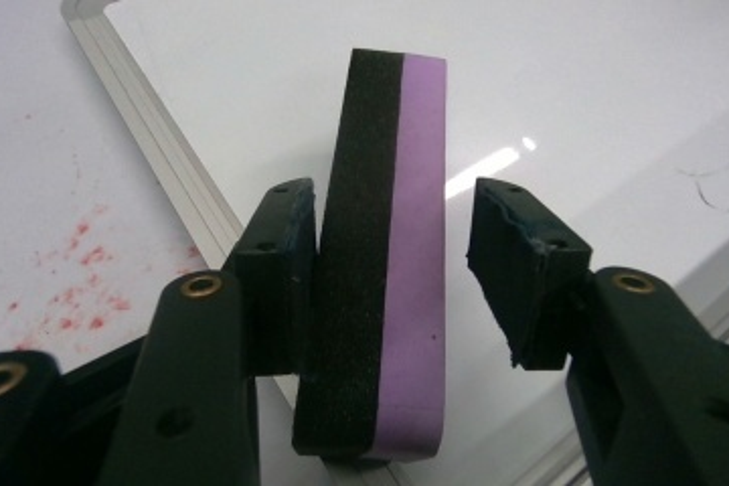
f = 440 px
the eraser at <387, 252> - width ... 0.030 m
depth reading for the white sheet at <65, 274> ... 0.159 m
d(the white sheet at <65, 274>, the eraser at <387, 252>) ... 0.127 m
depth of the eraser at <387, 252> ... 0.107 m
